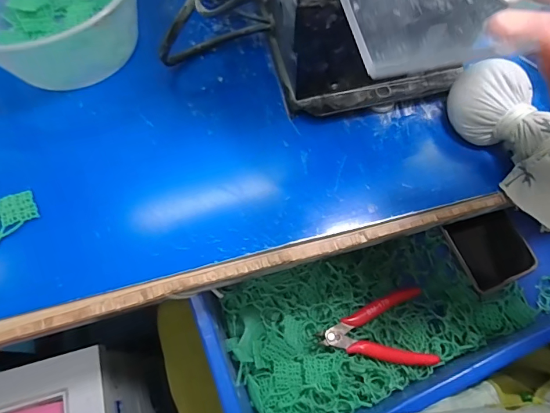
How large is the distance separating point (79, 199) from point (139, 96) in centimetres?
10.4

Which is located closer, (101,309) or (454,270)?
(101,309)

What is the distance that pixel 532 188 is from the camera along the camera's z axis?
29.2 cm

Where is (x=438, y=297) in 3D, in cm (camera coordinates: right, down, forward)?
(17.5, 9.7, 41.7)

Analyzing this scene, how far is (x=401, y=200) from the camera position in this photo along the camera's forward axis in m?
0.31

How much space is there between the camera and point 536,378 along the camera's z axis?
403 mm

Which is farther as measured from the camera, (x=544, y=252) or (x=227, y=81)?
(x=544, y=252)

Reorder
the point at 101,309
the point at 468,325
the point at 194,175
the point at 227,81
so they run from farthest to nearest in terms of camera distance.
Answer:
the point at 468,325
the point at 227,81
the point at 194,175
the point at 101,309

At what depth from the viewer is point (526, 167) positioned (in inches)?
11.45

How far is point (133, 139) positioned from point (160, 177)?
44 millimetres

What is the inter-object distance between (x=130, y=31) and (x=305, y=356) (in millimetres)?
343

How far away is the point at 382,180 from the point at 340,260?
4.87 inches

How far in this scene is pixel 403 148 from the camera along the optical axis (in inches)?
12.85

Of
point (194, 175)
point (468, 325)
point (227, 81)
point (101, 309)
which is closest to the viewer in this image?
point (101, 309)

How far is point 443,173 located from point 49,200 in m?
0.31

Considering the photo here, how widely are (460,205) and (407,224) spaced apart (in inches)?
1.84

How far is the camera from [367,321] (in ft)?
1.32

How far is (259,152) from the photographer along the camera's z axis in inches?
12.87

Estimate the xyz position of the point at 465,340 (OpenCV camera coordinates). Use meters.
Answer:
(0.195, 0.137, 0.397)

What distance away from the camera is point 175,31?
30.8 cm

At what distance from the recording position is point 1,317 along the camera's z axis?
0.28 metres

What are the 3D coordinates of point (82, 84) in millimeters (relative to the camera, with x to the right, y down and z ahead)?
(-167, -107, 352)

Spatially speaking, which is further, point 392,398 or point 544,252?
point 544,252
